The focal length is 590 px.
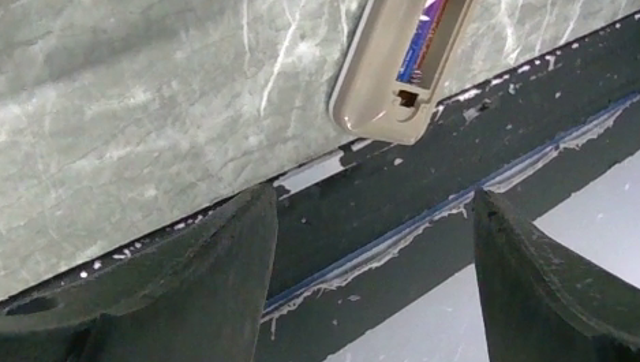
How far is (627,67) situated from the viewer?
0.357 meters

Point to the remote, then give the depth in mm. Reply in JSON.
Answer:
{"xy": [410, 18], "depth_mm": 220}

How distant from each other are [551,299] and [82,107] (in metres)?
0.165

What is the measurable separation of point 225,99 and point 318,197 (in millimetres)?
68

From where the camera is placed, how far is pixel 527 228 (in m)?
0.108

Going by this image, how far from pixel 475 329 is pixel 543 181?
0.370 ft

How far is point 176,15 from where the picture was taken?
19.8 cm

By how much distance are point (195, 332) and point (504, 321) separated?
0.171 ft

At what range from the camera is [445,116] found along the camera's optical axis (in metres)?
0.289

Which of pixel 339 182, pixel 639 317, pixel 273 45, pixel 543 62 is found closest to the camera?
pixel 639 317

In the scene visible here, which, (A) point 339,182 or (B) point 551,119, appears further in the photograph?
(B) point 551,119

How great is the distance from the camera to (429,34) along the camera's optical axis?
0.231 meters

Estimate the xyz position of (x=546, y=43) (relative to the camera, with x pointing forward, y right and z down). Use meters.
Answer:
(0.304, 0.123, -0.075)

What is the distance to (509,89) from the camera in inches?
11.99

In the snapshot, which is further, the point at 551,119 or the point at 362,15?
the point at 551,119

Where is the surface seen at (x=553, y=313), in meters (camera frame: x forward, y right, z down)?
(0.073, 0.030, 0.017)

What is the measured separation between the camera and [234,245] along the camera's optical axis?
11.5cm

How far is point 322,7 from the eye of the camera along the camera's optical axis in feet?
0.734
